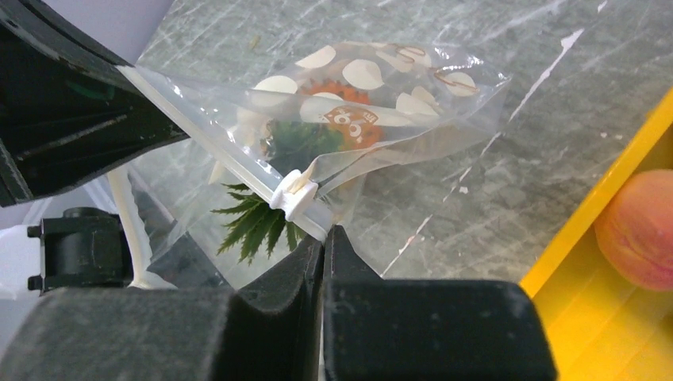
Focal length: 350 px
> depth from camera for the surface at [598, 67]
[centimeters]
The z-distance from the camera to the surface at [598, 67] is 29.7 cm.
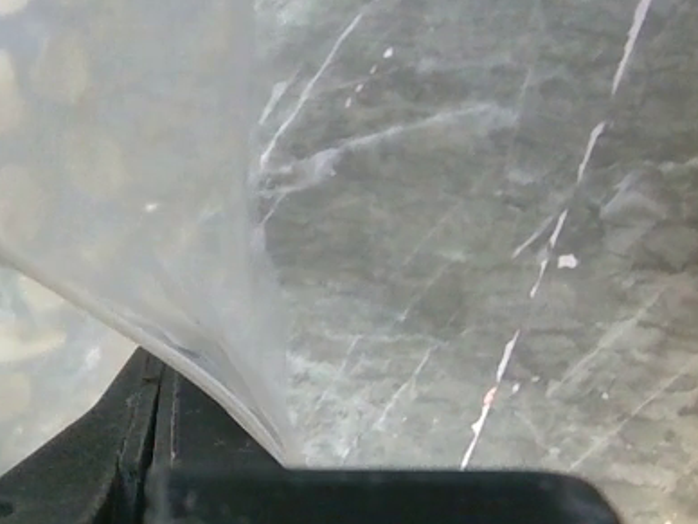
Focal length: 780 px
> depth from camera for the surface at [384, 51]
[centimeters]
The z-distance from the camera to the surface at [384, 51] is 39.0 cm.
